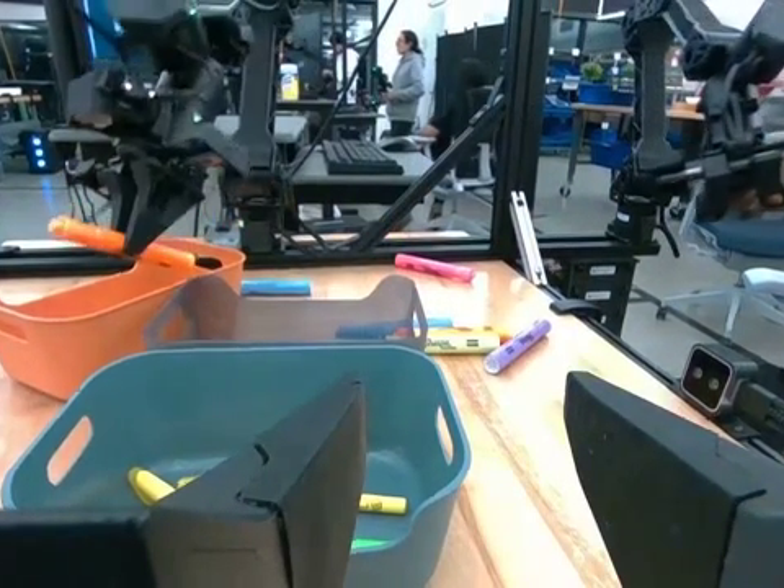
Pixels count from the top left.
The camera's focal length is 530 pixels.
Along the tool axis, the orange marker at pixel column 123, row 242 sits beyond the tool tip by 0.328 m.
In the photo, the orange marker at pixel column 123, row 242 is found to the left of the gripper.
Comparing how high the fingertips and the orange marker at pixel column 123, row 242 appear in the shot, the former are lower.
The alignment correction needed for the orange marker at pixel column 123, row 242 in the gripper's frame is 0.250 m to the left and 0.048 m down.
